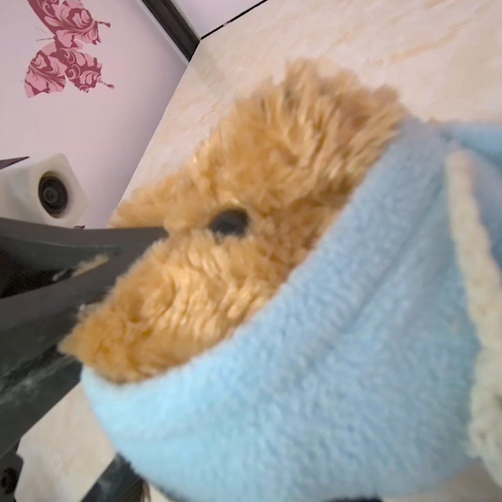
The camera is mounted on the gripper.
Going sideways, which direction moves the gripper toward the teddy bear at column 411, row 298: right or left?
right

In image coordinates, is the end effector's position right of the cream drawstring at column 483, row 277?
Nope.

